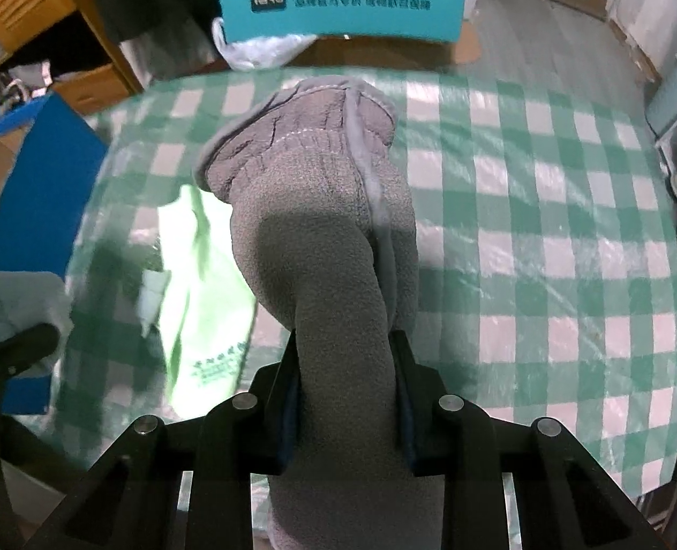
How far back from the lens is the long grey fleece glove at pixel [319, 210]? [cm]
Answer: roughly 12.0 centimetres
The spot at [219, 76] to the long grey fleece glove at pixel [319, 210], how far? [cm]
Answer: roughly 27.4 centimetres
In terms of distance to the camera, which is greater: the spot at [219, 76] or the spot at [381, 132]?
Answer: the spot at [219, 76]
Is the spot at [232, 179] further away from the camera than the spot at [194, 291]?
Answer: nope
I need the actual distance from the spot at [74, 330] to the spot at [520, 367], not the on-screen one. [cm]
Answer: roughly 38.1 centimetres
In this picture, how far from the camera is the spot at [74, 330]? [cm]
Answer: roughly 23.1 centimetres
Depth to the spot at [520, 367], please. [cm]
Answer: roughly 21.4 centimetres
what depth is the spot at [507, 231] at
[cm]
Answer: roughly 24.4 centimetres
